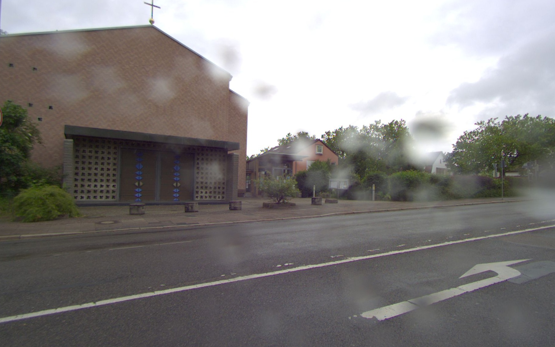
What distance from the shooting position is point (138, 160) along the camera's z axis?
18781mm

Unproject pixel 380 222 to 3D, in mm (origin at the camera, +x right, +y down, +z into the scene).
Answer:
(3428, 1565, 10444)

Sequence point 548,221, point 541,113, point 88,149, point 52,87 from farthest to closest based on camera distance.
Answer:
point 541,113, point 52,87, point 88,149, point 548,221

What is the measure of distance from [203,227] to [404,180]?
16906mm

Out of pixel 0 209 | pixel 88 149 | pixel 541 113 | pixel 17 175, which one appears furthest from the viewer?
pixel 541 113

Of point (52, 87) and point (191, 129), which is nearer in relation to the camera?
point (52, 87)

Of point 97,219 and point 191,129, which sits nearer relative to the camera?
point 97,219

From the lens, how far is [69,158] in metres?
15.9

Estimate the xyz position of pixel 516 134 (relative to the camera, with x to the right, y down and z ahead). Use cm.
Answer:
(3689, -583, 4797)

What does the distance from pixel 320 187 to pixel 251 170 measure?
6902 millimetres

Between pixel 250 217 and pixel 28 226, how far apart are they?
7081mm

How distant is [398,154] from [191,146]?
119 ft

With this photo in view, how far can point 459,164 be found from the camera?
56.4 meters

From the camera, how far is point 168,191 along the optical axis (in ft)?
64.7

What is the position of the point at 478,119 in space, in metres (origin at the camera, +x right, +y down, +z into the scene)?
(34.08, -8.83, 52.84)

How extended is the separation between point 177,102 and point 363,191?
15942 millimetres

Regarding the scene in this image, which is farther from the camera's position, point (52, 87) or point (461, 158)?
point (461, 158)

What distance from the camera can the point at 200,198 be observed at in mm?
20540

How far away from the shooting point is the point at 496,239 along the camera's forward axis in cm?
729

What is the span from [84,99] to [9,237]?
14.7 m

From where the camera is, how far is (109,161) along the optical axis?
17866mm

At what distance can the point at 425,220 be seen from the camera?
10616 millimetres

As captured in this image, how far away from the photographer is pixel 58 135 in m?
19.5
